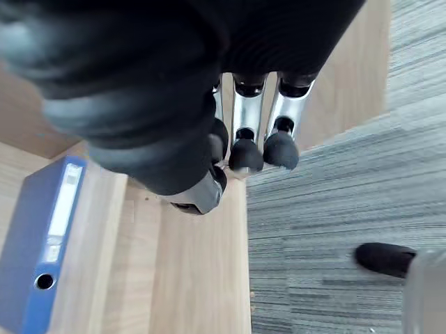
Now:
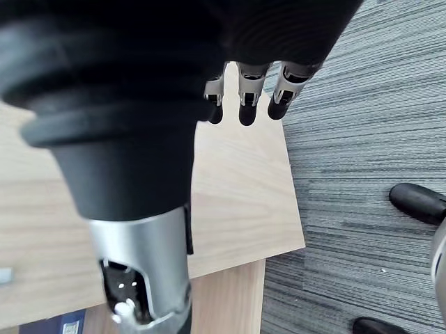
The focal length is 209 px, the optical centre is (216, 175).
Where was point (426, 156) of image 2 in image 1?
[382, 206]
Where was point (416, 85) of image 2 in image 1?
[357, 145]
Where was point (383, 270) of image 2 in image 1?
[372, 330]
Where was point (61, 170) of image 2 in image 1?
moved
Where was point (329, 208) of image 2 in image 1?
[307, 266]
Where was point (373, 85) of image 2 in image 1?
[322, 147]
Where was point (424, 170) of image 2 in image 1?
[384, 220]
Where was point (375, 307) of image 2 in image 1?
out of view
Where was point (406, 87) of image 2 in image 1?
[349, 147]
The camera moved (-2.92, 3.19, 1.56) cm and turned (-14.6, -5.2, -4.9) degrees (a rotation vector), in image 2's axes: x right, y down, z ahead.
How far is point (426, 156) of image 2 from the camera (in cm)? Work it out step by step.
In image 1: (382, 206)
Lens distortion: too large to triangulate
Estimated depth ≈ 48.9 cm
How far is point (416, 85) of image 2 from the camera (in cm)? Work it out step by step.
In image 1: (357, 145)
Lens distortion: too large to triangulate
Estimated depth ≈ 52.4 cm
